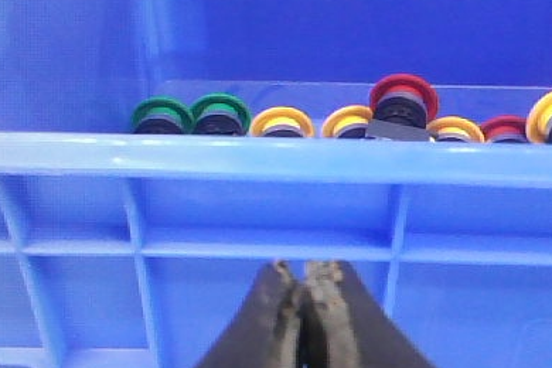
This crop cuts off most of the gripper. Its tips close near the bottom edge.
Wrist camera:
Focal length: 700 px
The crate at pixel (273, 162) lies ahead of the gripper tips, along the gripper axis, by 0.046m.
